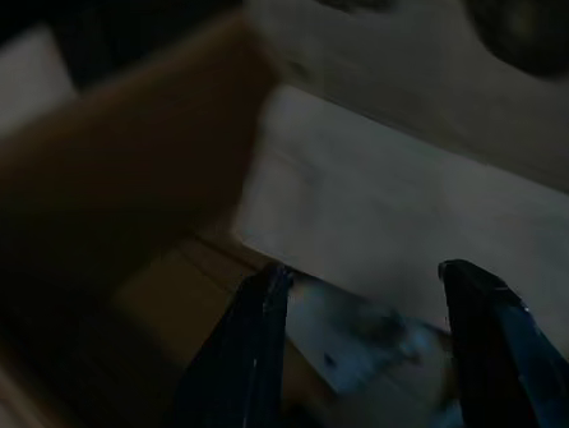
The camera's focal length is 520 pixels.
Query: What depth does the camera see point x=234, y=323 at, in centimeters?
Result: The camera is 8.4 cm from point x=234, y=323.
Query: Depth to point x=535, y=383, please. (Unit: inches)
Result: Maybe 2.7 in.
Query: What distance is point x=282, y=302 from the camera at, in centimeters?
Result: Estimated at 10.0 cm.
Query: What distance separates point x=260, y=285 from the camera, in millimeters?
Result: Looks like 94 mm.
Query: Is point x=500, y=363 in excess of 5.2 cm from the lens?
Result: yes
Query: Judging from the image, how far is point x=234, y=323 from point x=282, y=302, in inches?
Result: About 0.7 in apart.
